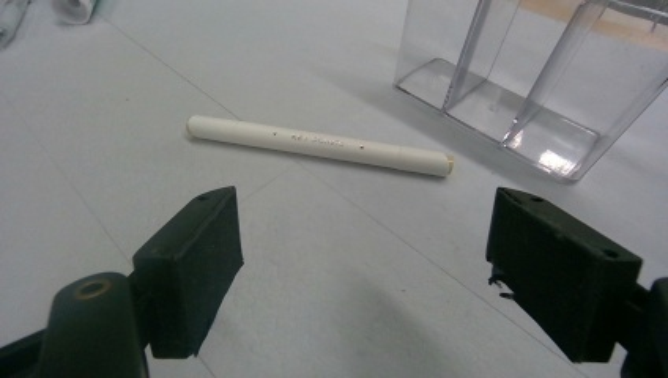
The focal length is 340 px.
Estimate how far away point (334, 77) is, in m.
0.243
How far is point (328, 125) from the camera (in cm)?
20.9
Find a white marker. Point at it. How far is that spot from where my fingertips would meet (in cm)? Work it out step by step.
Where the fingertips would meet: pixel (360, 208), depth ≈ 11.2 cm
White marker: pixel (319, 145), depth ≈ 18.3 cm
Forward = object depth - fingertip depth = 18.3 - 11.2 = 7.1 cm
Right of the fingertips ≈ -1.6 cm
Down from the fingertips ≈ -2.9 cm
Distance = √(forward² + right² + down²) = √(7.1² + (-1.6)² + (-2.9)²) = 7.8 cm
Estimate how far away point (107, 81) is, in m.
0.231
